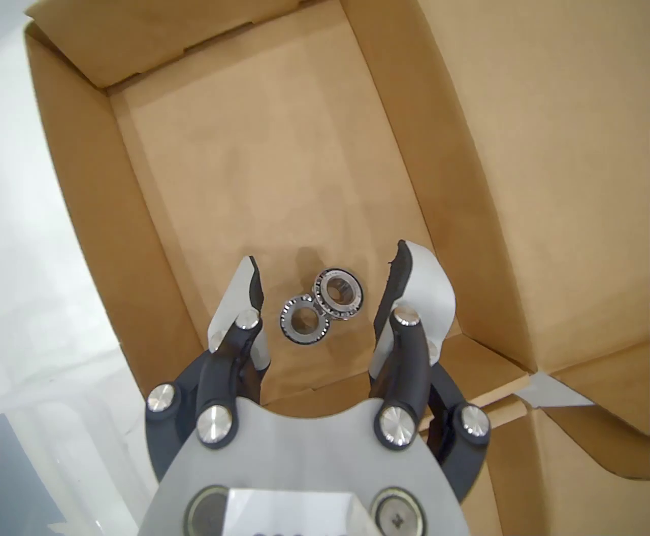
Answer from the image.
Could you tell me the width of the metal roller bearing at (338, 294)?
approximately 3.4 cm
